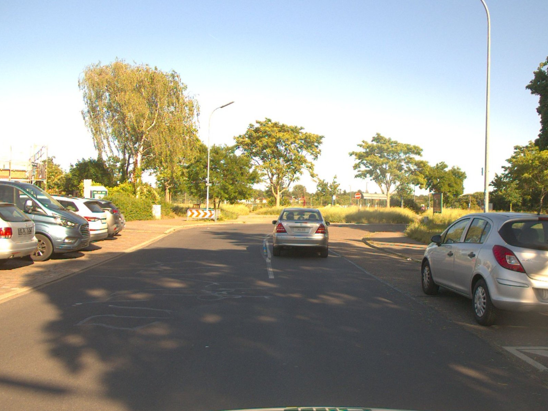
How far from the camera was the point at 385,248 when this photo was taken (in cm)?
2065

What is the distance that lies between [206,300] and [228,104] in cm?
3568

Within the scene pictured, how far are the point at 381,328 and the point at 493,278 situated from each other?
1611mm

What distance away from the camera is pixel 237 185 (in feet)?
167

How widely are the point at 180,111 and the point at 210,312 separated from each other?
3979 cm

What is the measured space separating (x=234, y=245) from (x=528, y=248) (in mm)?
14743

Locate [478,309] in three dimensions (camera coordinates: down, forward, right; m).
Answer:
(1.37, 7.55, 2.84)

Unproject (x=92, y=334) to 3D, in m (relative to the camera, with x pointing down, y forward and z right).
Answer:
(1.44, 6.58, -2.12)

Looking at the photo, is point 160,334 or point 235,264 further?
point 235,264

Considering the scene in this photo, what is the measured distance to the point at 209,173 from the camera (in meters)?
49.0

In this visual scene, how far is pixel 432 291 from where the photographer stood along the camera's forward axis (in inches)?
386

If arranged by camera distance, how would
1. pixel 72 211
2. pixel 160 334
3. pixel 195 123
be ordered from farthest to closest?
pixel 195 123, pixel 72 211, pixel 160 334

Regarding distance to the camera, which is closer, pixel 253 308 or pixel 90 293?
pixel 253 308

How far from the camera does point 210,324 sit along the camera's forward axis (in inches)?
278

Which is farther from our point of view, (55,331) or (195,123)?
(195,123)

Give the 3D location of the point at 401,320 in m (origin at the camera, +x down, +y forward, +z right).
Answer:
(1.50, 7.52, 1.75)

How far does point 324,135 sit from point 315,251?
56.6 metres

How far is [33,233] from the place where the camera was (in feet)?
42.7

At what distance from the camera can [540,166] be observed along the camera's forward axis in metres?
71.3

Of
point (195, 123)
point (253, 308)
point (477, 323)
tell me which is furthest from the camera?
point (195, 123)

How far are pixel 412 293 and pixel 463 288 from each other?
4.80ft

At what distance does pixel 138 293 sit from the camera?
967 centimetres

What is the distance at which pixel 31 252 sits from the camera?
12820 millimetres
